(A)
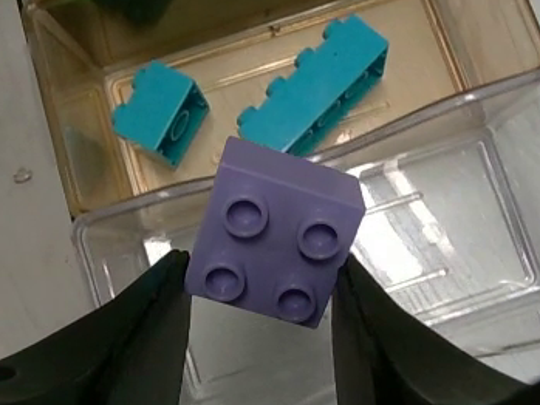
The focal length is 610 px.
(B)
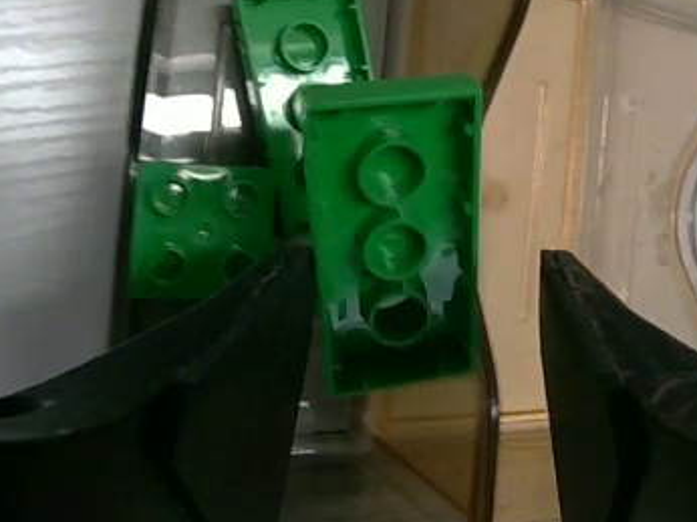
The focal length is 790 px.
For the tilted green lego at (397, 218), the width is 1.4 inches.
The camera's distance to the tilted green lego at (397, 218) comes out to 6.5 inches.
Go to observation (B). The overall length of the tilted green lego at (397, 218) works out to 2.5 inches.
